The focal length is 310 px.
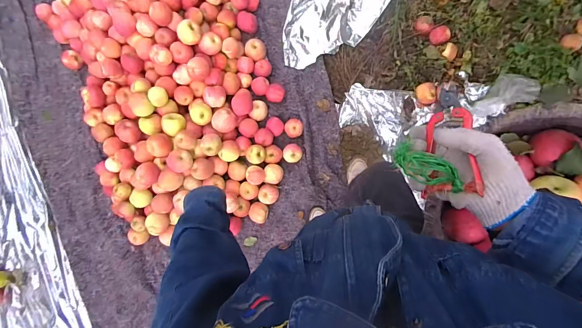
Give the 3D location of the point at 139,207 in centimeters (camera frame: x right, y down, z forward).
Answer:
(-64.7, 18.5, 131.6)

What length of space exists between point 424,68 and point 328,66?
0.408m

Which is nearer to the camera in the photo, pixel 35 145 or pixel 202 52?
pixel 202 52

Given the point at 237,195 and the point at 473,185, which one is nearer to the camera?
the point at 473,185

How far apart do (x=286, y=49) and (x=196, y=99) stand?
443 mm

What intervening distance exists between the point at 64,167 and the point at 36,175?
0.380ft

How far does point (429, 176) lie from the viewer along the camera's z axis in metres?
0.384

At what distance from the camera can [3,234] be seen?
4.581 feet

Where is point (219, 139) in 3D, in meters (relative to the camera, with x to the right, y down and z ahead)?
(-0.282, -0.098, 1.222)

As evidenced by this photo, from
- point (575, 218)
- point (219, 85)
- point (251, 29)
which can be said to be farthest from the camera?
point (251, 29)

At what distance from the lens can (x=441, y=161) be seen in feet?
1.199

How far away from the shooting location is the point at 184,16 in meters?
1.219

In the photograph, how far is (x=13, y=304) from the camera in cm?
141.0

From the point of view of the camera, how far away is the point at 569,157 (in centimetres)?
53.2

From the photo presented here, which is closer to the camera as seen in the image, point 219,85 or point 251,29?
point 219,85

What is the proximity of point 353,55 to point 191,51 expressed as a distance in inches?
26.25

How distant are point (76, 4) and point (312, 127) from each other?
3.599 ft

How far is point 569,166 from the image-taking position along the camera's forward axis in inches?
21.12

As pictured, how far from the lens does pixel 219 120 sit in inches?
47.71

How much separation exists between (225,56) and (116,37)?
435 millimetres

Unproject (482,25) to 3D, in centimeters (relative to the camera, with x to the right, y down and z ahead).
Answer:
(78.3, -56.4, 125.8)

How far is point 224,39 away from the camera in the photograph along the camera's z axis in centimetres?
119.5

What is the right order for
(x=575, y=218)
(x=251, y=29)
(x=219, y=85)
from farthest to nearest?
(x=251, y=29), (x=219, y=85), (x=575, y=218)
